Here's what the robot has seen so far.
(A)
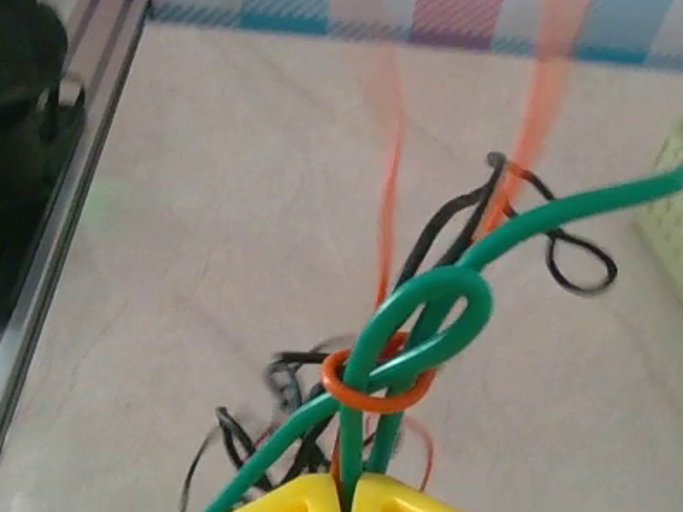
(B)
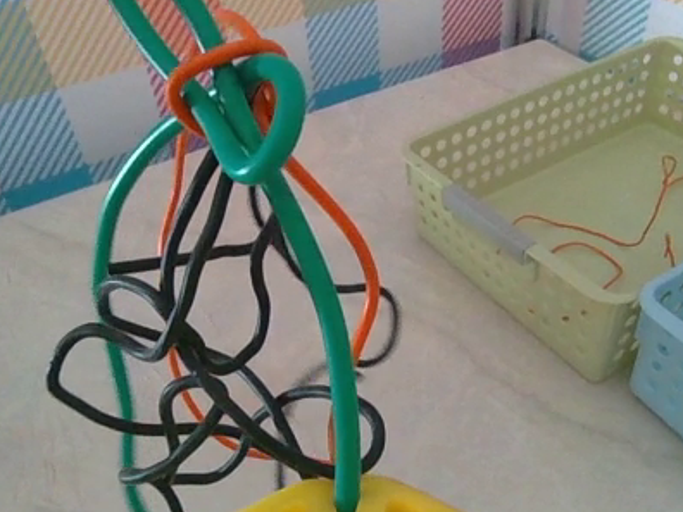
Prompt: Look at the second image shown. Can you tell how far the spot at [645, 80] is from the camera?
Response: 60.1cm.

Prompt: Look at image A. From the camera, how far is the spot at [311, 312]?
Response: 40.2cm.

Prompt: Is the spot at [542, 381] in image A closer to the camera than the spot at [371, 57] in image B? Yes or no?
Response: Yes.

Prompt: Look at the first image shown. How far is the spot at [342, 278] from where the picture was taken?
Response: 42.5cm.

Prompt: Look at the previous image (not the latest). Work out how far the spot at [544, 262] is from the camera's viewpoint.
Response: 45.7cm.

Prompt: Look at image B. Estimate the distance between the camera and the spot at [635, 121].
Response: 62.3cm.

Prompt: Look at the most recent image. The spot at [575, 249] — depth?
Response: 51.2cm.

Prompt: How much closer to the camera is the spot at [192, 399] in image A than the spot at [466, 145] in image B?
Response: 17.9cm.

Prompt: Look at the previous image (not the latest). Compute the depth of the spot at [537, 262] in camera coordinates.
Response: 45.6cm.

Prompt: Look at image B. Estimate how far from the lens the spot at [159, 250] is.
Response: 56.1cm.

